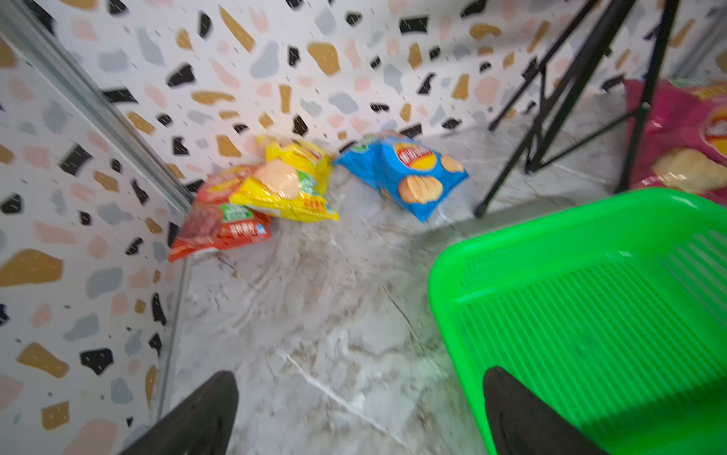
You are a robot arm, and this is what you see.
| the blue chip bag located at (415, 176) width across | 0.10 m |
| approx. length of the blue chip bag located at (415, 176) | 0.17 m |
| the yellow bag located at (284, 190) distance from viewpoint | 0.39 m |
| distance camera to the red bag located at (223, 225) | 0.39 m |
